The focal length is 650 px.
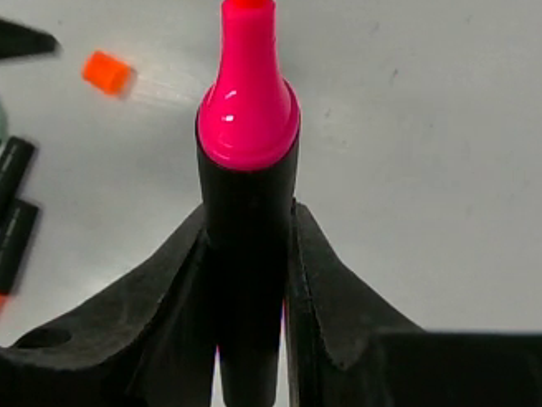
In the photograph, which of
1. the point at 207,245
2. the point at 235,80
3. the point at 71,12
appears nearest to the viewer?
the point at 235,80

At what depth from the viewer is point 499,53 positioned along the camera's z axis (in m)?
0.41

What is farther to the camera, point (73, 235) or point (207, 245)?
point (73, 235)

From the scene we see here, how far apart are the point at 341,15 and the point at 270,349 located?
34.7 centimetres

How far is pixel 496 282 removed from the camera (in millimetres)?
409

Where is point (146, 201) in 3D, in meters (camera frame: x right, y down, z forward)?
(-0.094, -0.003, 0.492)

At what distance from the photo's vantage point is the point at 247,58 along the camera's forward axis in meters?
0.10

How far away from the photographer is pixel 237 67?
9.7cm

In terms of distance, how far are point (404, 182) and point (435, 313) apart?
0.280 ft

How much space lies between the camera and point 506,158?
0.41 metres

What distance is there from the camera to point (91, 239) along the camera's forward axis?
1.664 feet

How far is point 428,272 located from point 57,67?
33.4 centimetres

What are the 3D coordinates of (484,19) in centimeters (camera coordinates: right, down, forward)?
(14.1, -12.1, 41.6)

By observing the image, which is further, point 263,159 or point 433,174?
point 433,174

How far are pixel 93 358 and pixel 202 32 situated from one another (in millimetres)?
443

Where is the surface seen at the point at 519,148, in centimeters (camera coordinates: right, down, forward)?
(15.7, -3.5, 40.7)

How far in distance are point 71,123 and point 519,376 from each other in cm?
52.0

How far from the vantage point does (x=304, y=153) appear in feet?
1.49

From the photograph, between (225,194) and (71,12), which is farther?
(71,12)

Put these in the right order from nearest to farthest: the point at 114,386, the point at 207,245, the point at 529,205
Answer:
the point at 114,386
the point at 207,245
the point at 529,205

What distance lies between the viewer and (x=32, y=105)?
0.53 m

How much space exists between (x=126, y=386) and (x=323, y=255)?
5.9 cm

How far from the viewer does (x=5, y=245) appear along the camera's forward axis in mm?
516
